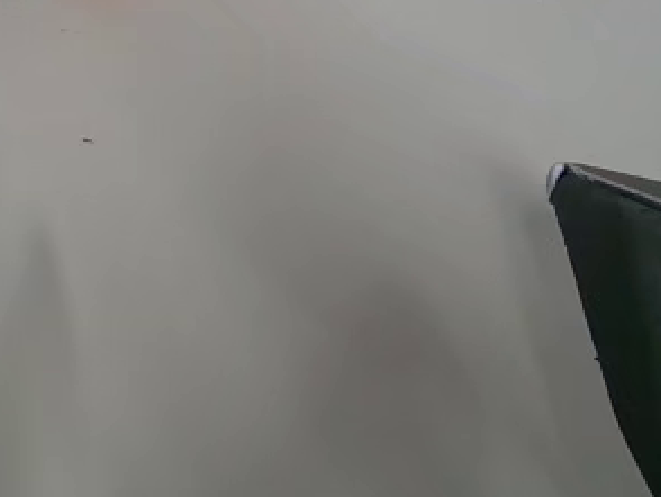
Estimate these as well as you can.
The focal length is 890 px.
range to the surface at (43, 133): 134 mm
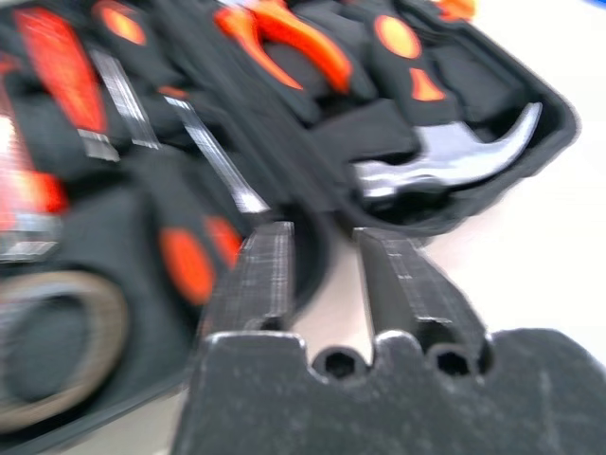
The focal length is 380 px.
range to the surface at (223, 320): 70 mm
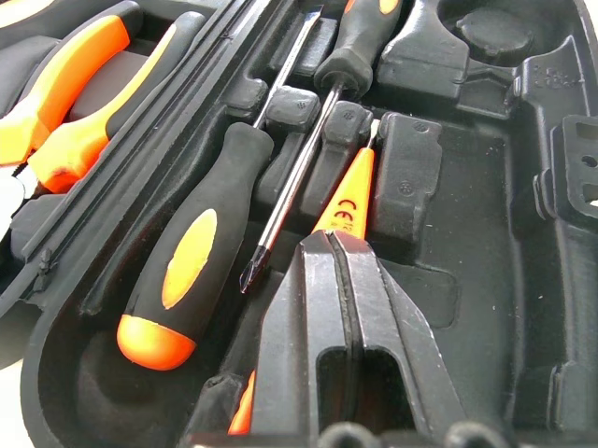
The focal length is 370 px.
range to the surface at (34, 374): 86 mm
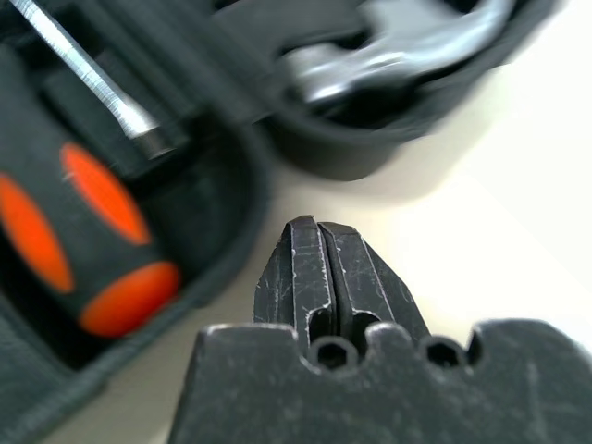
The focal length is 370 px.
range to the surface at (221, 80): 101 mm
